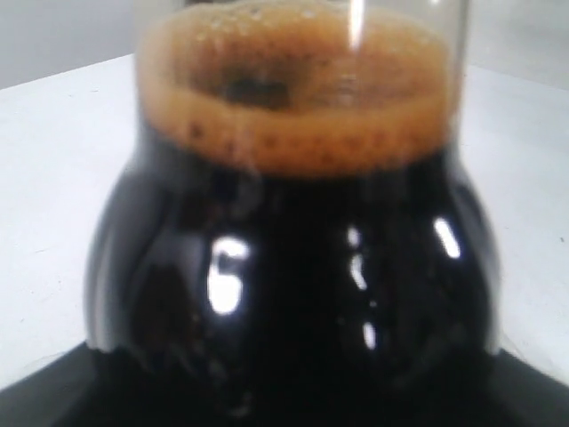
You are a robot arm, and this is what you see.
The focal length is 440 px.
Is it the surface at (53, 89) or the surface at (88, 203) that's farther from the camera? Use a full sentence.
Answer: Between the surface at (53, 89) and the surface at (88, 203), the one lying at greater depth is the surface at (53, 89).
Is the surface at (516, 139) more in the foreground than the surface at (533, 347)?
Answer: no
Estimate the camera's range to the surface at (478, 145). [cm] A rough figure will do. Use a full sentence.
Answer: The surface at (478, 145) sits 45 centimeters from the camera.
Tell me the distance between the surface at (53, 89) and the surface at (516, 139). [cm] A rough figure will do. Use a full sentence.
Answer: Going straight from the surface at (53, 89) to the surface at (516, 139) covers 50 centimeters.
